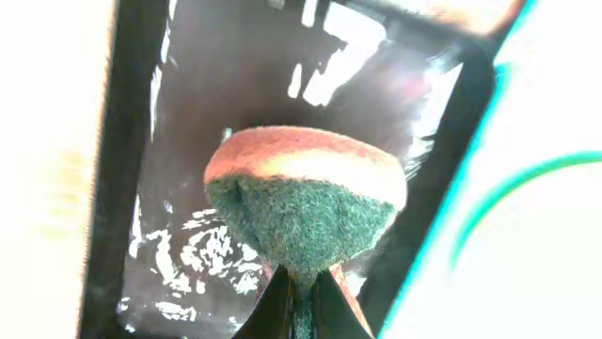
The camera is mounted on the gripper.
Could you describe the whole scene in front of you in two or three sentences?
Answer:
My dark gripper is at the bottom of the view, holding a soft, sponge-like item with a green part and an orange-pink part. Behind it is a dark, shiny tray with bright white reflections. The surroundings are very bright and blurry, with a pale surface on the left and something white with teal edging on the right.
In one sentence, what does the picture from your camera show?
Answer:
It shows a green and orange-pink sponge-like item at my gripper's tips, over a dark, shiny tray.
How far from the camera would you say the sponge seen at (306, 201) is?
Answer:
about 8.5 cm
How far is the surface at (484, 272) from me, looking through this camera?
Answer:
about 23.5 cm
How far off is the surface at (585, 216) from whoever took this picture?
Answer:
about 22.3 cm
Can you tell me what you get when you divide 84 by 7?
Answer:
84 divided by 7 is 12.
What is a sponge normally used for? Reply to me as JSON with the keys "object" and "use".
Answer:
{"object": "sponge", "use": "wiping and scrubbing surfaces or dishes clean"}
